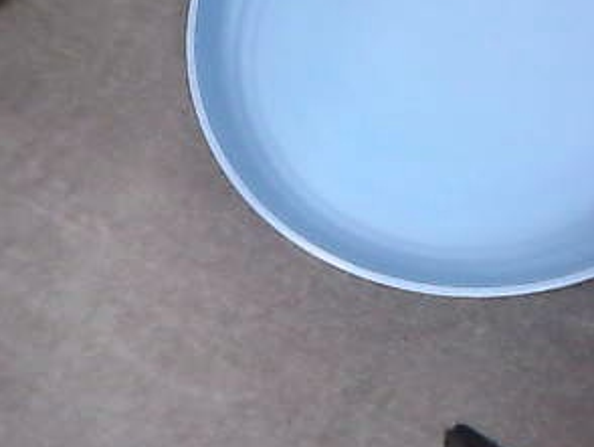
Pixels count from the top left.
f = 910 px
- Camera distance of the point at (427, 179)?
[1] 84 millimetres
[2] 336 millimetres
[3] 134 millimetres
[4] 212 millimetres
- [2] 336 millimetres
- What's the camera's distance to the counter seen at (100, 306)?
[1] 157 millimetres
[2] 753 millimetres
[3] 71 millimetres
[4] 343 millimetres
- [4] 343 millimetres
- I need to know: is the blue plate seen at (496, 23) over 600 millimetres from the camera?
[1] No
[2] Yes
- [1] No
- The point at (55, 413) — depth?
[1] 217 millimetres
[2] 334 millimetres
- [2] 334 millimetres
